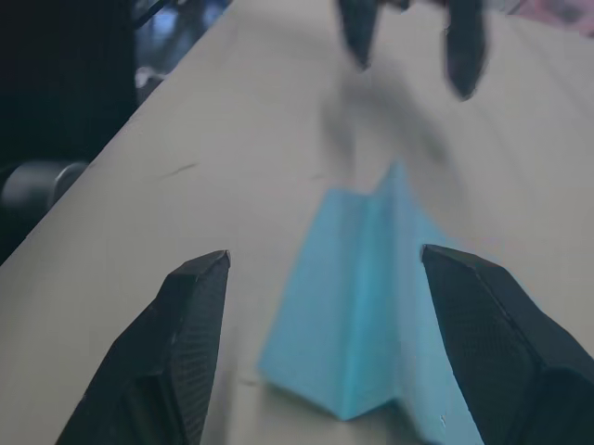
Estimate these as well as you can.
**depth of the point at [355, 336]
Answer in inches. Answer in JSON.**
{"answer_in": 5.8}

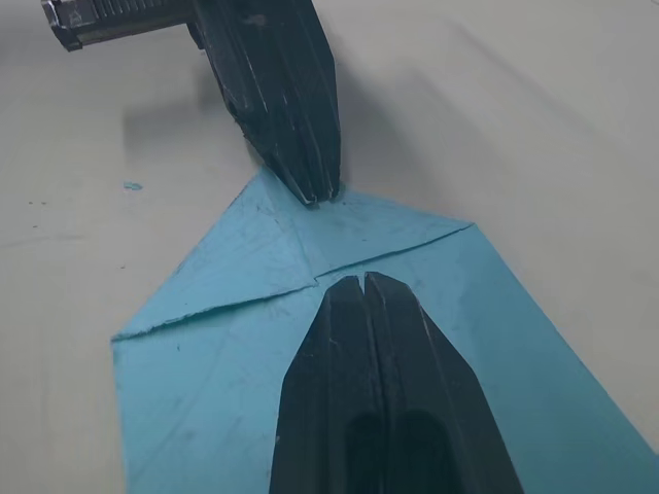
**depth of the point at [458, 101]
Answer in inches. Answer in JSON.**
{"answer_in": 6.6}

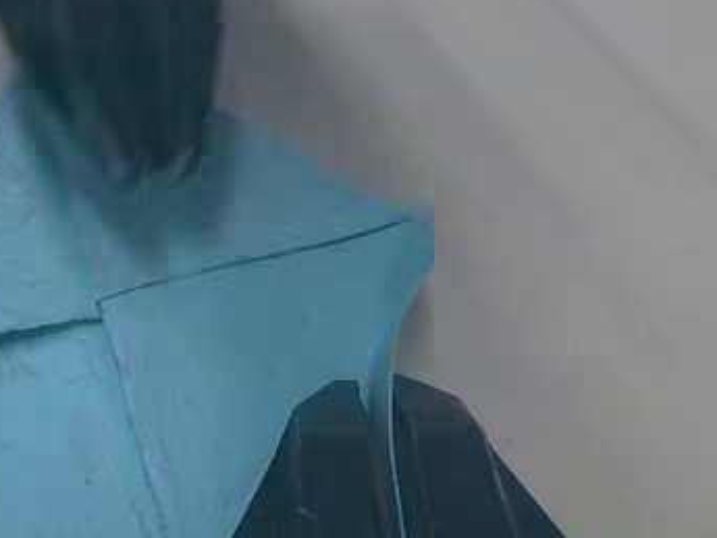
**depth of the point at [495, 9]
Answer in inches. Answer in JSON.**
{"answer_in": 7.9}

